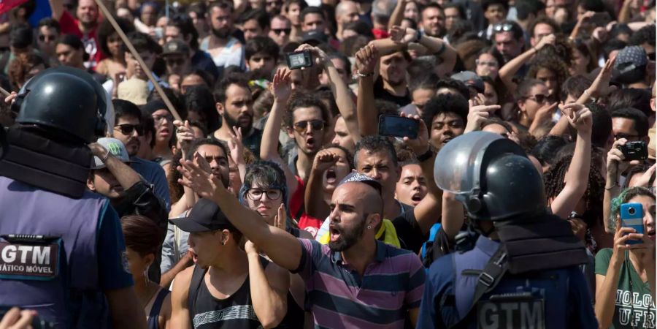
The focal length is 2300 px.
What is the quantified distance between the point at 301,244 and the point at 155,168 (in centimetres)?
423

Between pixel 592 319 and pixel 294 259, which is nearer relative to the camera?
pixel 592 319

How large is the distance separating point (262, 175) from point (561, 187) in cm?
207

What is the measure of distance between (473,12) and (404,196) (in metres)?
16.4

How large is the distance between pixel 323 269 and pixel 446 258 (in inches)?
93.6

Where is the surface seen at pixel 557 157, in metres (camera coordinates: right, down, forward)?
(1.49, -0.05, 14.91)

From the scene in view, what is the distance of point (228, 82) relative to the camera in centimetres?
1941

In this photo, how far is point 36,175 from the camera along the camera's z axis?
8.41m

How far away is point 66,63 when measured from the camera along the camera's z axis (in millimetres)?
24141

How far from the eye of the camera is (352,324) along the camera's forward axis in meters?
10.5

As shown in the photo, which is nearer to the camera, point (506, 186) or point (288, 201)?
point (506, 186)

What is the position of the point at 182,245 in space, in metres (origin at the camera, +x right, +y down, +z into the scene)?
(-0.89, 0.49, 13.91)

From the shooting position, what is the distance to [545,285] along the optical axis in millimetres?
8187

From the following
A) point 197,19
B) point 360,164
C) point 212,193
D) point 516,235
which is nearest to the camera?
point 516,235

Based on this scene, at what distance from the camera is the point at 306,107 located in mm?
16969

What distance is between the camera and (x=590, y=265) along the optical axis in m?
12.1

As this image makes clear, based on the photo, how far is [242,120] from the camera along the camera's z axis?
1895 centimetres

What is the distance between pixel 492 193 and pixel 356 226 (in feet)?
9.26

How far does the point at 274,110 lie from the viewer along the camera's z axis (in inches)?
632

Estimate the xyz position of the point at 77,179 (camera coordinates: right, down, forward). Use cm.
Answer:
(-92, 5, 842)

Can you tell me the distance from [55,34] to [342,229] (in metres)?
16.0

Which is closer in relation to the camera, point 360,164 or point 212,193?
point 212,193

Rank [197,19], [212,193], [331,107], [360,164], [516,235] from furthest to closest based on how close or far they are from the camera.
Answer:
[197,19] → [331,107] → [360,164] → [212,193] → [516,235]
